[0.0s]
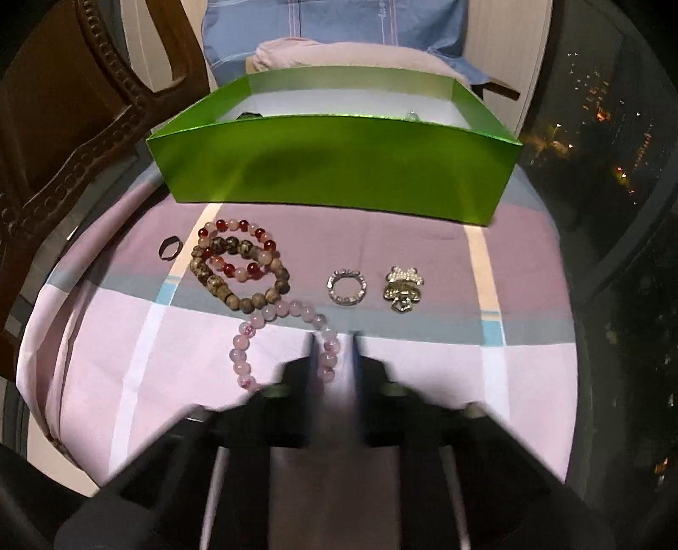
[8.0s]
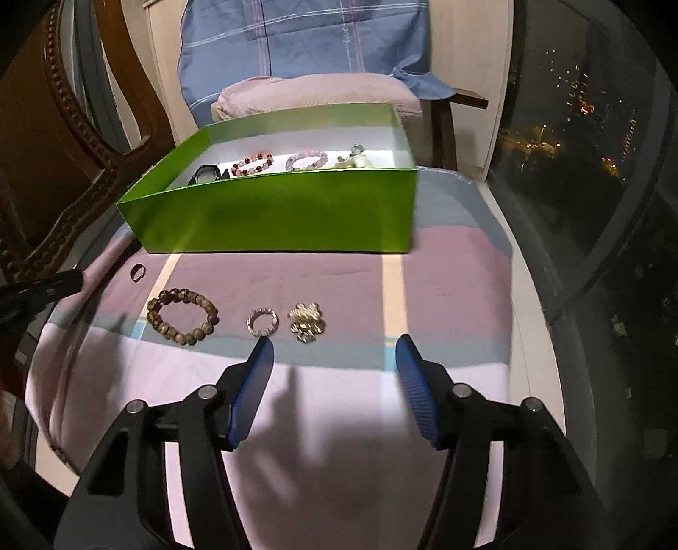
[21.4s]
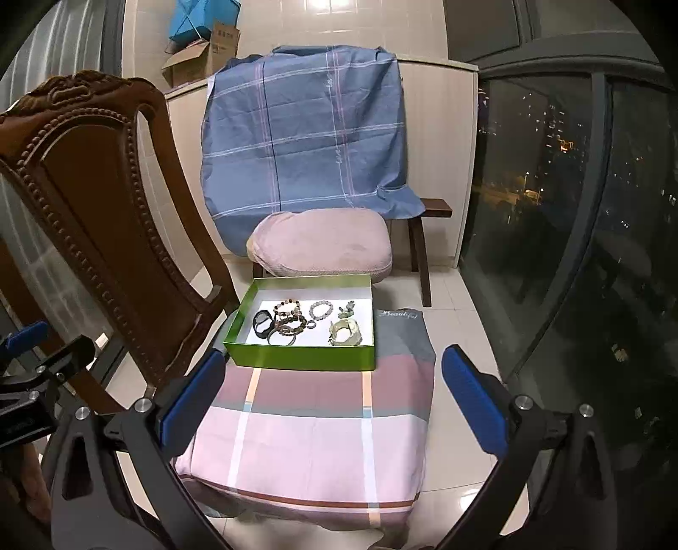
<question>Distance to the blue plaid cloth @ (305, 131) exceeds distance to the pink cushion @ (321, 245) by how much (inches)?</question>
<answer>13.2</answer>
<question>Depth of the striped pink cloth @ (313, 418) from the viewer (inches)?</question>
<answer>15.0</answer>
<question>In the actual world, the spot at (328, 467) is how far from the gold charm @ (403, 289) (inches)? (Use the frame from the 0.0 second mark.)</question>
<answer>3.9</answer>
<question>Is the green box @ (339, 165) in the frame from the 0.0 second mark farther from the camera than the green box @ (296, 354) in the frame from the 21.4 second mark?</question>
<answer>No</answer>
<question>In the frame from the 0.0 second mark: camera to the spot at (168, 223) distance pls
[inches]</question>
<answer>7.4</answer>
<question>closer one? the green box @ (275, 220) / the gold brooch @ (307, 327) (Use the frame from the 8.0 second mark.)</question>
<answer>gold brooch</answer>
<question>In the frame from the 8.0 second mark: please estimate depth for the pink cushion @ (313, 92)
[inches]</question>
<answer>13.1</answer>
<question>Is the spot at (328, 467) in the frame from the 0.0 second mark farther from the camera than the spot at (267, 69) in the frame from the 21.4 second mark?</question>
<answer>No</answer>
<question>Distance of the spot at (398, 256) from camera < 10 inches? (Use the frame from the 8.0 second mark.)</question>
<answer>Yes</answer>
